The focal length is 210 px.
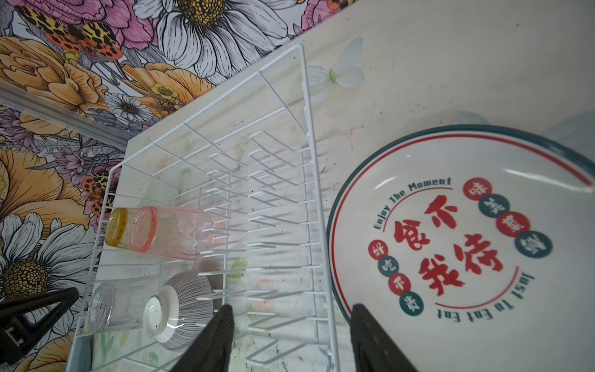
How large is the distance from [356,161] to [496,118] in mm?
138

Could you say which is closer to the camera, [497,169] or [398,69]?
[497,169]

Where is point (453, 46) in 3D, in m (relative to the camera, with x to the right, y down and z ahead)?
(0.187, -0.163, 0.241)

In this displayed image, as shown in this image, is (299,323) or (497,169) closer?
(497,169)

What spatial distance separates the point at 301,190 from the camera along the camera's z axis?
30.6 cm

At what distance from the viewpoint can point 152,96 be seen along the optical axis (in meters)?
0.584

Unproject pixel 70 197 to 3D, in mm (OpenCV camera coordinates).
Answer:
(-696, -2, 654)

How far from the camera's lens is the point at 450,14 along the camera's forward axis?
25.1 centimetres

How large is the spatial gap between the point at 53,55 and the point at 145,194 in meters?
0.339

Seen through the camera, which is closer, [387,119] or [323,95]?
[387,119]

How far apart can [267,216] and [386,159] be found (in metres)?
0.189

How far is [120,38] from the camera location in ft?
1.408

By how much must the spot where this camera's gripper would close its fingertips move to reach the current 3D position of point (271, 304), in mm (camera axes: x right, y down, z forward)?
(-26, 90, 196)

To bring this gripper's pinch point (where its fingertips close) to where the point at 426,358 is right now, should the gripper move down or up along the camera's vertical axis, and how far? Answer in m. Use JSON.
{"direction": "down", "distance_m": 0.070}

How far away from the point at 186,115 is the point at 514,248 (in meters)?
0.645

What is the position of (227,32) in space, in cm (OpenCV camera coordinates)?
(-12.5, -30.4, 41.0)

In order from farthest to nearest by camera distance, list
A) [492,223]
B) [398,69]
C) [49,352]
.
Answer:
[49,352]
[398,69]
[492,223]

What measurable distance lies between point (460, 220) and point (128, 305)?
0.448 metres

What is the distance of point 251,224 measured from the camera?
1.128ft

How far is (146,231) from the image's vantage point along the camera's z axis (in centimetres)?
28.8

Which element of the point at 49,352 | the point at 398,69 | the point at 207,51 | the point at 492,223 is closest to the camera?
the point at 492,223

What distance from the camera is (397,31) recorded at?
28.3cm

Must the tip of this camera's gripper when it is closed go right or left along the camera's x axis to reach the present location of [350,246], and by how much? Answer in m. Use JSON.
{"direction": "right", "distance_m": 0.062}

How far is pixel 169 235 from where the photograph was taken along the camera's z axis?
0.987 ft

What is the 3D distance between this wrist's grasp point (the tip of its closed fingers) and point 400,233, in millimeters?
149

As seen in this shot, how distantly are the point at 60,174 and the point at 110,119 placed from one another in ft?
0.699

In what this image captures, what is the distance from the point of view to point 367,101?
0.927ft
